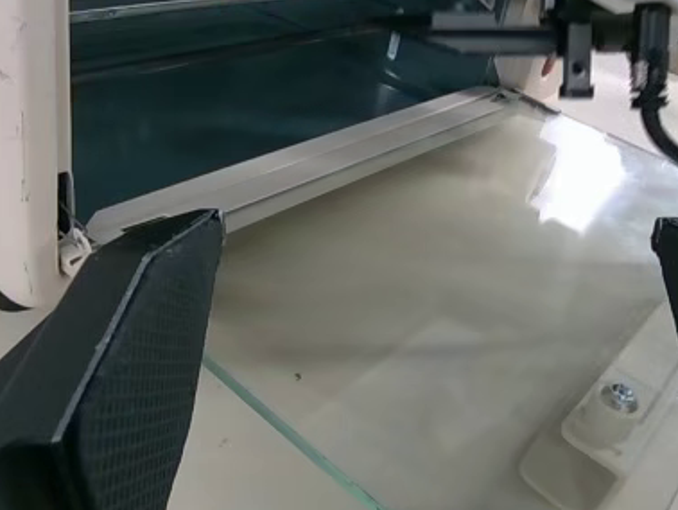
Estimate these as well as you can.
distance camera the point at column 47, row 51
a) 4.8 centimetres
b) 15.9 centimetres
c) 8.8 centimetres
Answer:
b
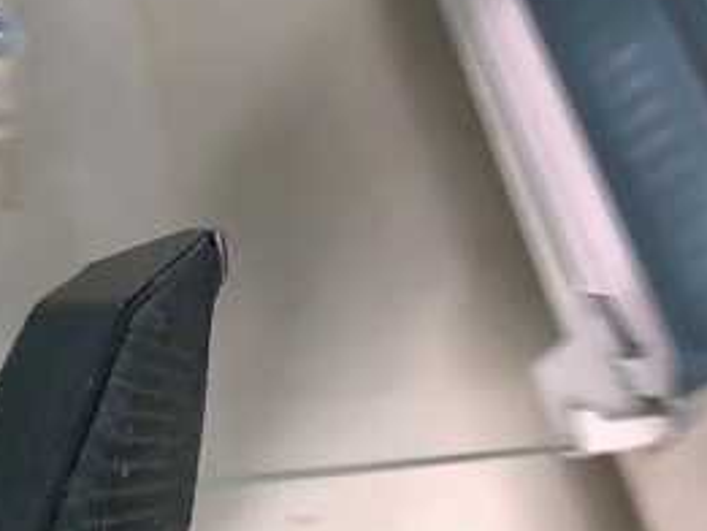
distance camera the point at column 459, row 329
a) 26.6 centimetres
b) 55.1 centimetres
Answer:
a
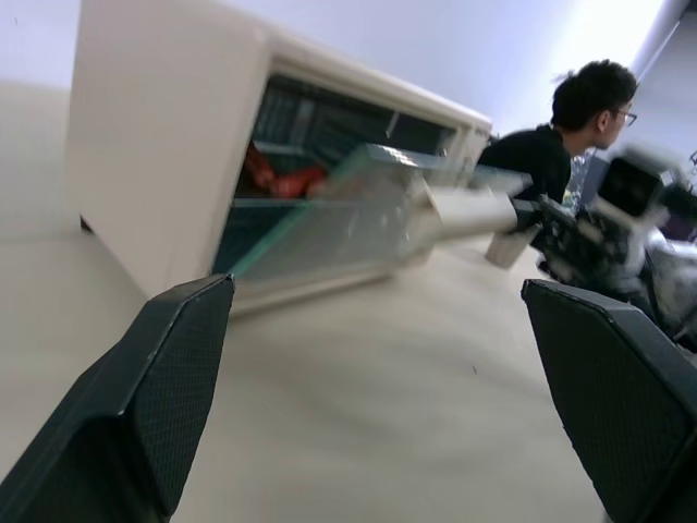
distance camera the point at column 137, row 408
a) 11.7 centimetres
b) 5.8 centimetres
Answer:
b
